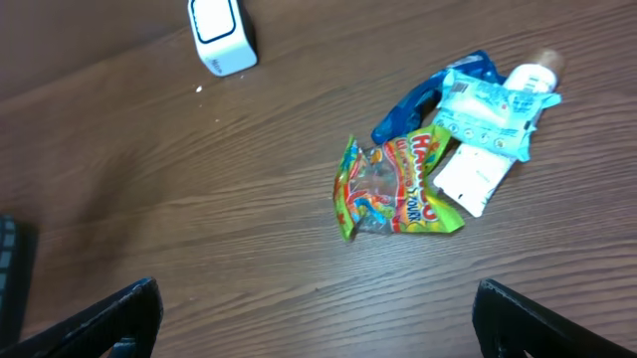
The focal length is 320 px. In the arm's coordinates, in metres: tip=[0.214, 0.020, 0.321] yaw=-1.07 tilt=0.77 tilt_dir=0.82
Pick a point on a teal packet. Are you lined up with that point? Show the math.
Teal packet: at (488, 114)
Spot straight below the gripper: (395, 279)
Gap right in the picture ~ 0.117 m
Gap up in the picture ~ 0.176 m
Picture right, in the arm's axes = (cos(yaw), sin(yaw)) = (cos(-1.07), sin(-1.07)) = (0.480, -0.877)
Picture up, in the arm's axes = (-sin(yaw), cos(yaw)) = (0.877, 0.480)
Move = gap right * picture right + gap up * picture up = 0.117 * (0.480, -0.877) + 0.176 * (0.877, 0.480) = (0.211, -0.018) m
Target = tip + move = (0.214, 0.020) + (0.211, -0.018) = (0.425, 0.002) m
Distance to move = sqrt(0.211**2 + (-0.018)**2) = 0.212 m
Lined up (within 0.02 m)? 0.212 >= 0.02, so no
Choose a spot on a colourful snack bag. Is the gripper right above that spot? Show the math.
Colourful snack bag: at (388, 203)
Spot straight below the gripper: (395, 279)
Gap right in the picture ~ 0.000 m
Gap up in the picture ~ 0.090 m
Picture right, in the arm's axes = (cos(yaw), sin(yaw)) = (cos(-1.07), sin(-1.07)) = (0.480, -0.877)
Picture up, in the arm's axes = (-sin(yaw), cos(yaw)) = (0.877, 0.480)
Move = gap right * picture right + gap up * picture up = 0.000 * (0.480, -0.877) + 0.090 * (0.877, 0.480) = (0.079, 0.043) m
Target = tip + move = (0.214, 0.020) + (0.079, 0.043) = (0.293, 0.063) m
Distance to move = sqrt(0.079**2 + 0.043**2) = 0.090 m
Lined up (within 0.02 m)? 0.090 >= 0.02, so no
